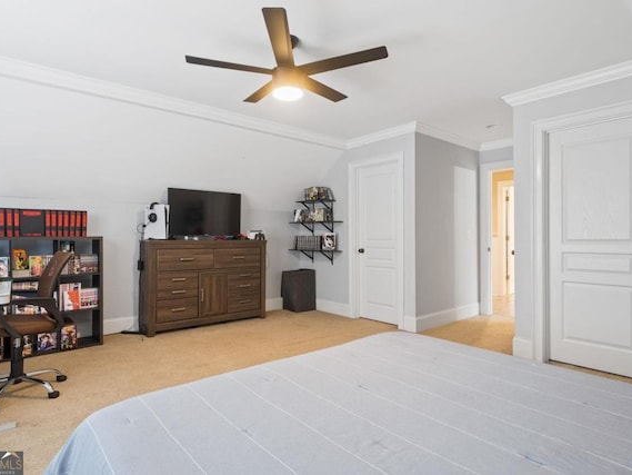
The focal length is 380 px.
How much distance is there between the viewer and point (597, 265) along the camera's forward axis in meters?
3.14

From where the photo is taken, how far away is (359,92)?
3.44m

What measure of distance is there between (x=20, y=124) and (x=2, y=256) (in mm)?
1208

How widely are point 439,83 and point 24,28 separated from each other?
3010 mm

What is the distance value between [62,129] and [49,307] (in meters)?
1.72

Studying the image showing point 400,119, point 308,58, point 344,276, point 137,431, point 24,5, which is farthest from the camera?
point 344,276

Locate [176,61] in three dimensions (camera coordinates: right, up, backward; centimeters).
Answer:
(-104, 131, -280)

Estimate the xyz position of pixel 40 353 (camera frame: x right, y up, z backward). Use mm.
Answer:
(-2466, -1033, -3336)

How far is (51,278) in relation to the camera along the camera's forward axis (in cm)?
264

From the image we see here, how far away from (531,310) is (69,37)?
416 cm

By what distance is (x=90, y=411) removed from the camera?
232cm

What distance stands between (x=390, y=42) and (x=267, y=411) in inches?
94.3

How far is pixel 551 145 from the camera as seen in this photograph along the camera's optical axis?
337 cm

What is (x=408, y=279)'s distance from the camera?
4.43m

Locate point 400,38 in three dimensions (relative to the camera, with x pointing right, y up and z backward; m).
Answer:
(0.55, 1.30, -2.50)

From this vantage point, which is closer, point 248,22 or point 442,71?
point 248,22

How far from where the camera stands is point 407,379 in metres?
1.41

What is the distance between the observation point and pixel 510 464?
892 millimetres

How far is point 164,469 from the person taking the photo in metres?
0.86

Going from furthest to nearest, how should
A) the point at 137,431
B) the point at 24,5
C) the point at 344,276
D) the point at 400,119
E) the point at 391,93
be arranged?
1. the point at 344,276
2. the point at 400,119
3. the point at 391,93
4. the point at 24,5
5. the point at 137,431

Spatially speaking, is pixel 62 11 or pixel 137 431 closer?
pixel 137 431

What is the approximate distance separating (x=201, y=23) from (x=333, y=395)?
225cm

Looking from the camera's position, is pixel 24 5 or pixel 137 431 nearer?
pixel 137 431
